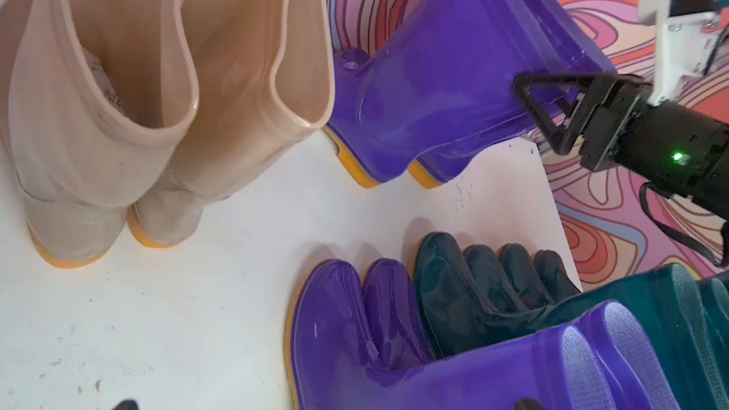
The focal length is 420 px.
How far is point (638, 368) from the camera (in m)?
0.28
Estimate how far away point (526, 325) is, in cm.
43.9
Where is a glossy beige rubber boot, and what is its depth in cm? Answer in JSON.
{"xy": [255, 17], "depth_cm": 23.4}
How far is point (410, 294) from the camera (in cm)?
49.7
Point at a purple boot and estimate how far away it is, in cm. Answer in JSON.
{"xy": [426, 95], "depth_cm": 44.6}
